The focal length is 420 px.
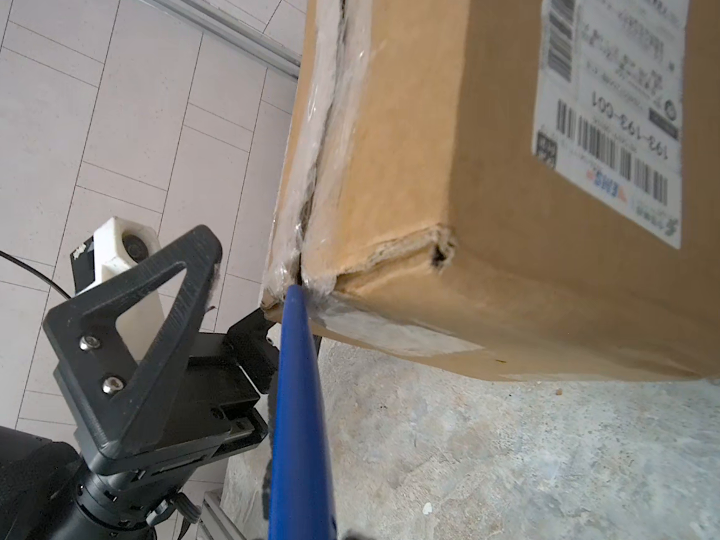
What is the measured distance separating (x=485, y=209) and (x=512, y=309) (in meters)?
0.024

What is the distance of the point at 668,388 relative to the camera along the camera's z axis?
0.204m

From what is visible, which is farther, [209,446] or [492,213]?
[209,446]

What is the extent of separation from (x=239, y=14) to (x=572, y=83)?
75.4 centimetres

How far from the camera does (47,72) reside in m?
0.604

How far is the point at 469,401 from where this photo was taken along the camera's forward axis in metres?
0.284

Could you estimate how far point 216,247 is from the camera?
0.148m

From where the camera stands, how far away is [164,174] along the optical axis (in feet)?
2.236

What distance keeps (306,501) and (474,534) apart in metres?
0.219

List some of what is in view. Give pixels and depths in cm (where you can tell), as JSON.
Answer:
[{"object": "small tear", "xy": [422, 247], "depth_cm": 9.9}, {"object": "white shipping label", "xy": [614, 74], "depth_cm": 14.7}, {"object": "blue blade", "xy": [299, 437]}]

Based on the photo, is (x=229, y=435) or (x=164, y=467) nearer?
(x=164, y=467)

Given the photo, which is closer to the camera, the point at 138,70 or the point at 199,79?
the point at 138,70

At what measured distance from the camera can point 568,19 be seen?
137 millimetres

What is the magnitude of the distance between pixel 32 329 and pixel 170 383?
57.7 cm

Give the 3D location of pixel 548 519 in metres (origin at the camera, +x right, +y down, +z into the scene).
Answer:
(0.097, 0.122, 0.223)

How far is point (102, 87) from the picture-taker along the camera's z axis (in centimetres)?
64.5

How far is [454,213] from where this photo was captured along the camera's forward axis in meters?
0.097

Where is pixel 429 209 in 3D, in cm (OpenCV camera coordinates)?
(1.4, -1.2, 9.9)
